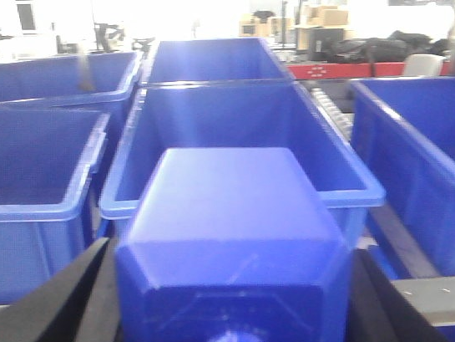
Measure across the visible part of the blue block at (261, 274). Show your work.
Physical span: about 4.3 cm
Edge pixels: (118, 274), (348, 274)
Span in pixels = 348 - 118 = 230 px
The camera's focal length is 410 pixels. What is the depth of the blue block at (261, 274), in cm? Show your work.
Depth = focal length * physical span / span in pixels = 410 * 4.3 / 230 = 7.7 cm
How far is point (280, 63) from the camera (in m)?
1.002
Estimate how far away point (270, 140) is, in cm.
90.4
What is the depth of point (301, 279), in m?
0.069
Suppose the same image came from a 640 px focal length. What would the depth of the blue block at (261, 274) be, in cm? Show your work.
Depth = focal length * physical span / span in pixels = 640 * 4.3 / 230 = 12.0 cm
